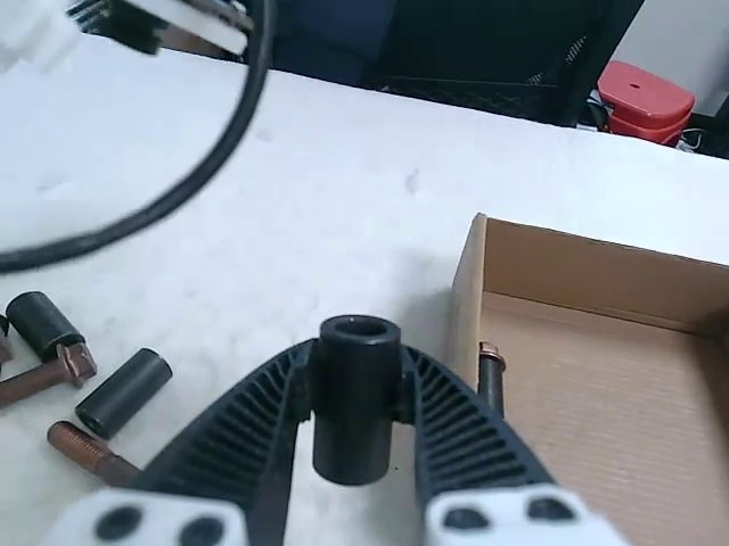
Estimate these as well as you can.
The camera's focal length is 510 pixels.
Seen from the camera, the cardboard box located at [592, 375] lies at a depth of 24.0 cm.
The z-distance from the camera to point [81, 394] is 20.7 cm.
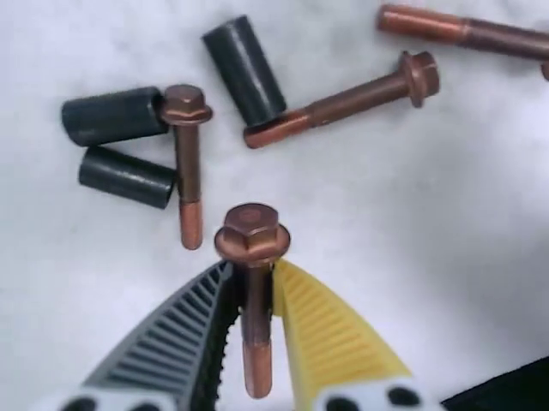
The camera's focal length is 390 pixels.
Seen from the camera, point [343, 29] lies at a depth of 14.1 cm.
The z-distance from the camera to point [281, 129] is 15.2 cm.
